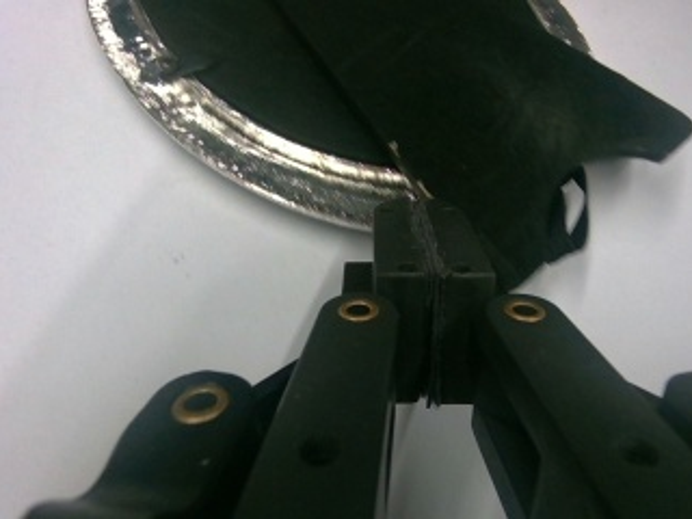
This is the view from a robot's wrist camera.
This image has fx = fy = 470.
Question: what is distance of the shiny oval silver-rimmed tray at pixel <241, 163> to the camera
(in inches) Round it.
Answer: approx. 4 in

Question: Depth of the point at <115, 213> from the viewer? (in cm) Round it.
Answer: approx. 12 cm

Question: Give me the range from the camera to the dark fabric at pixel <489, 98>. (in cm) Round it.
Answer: approx. 11 cm

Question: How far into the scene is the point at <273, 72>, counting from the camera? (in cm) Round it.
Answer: approx. 12 cm

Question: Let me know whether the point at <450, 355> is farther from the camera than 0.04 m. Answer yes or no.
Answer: yes

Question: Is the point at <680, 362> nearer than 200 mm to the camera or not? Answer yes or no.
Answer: yes

